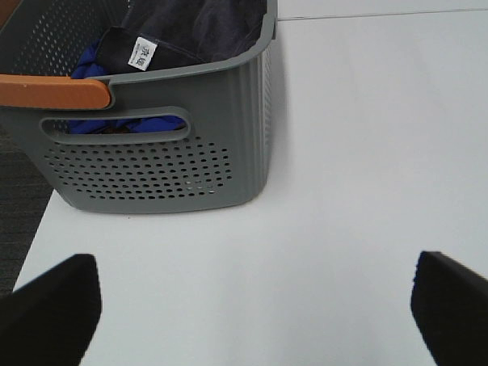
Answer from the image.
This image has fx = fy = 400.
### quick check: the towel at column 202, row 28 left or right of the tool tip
left

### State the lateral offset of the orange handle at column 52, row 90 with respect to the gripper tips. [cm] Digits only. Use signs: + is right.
-14.4

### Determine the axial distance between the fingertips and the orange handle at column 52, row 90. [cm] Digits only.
19.3

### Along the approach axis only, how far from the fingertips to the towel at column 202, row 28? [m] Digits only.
0.435

